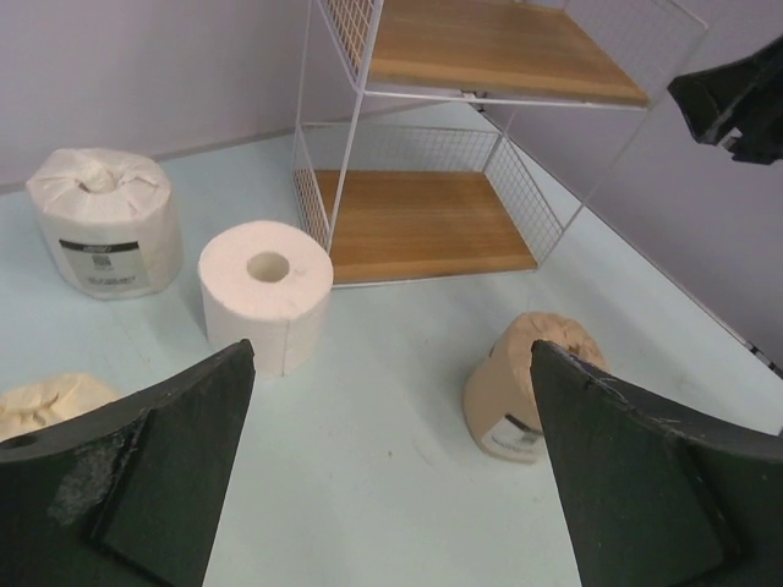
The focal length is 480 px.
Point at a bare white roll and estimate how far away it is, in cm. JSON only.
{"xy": [264, 274], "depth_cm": 42.8}
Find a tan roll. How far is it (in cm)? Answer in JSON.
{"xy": [498, 400], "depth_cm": 42.2}
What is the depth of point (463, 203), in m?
0.678
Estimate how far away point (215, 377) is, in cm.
12.1
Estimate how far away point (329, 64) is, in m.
0.680
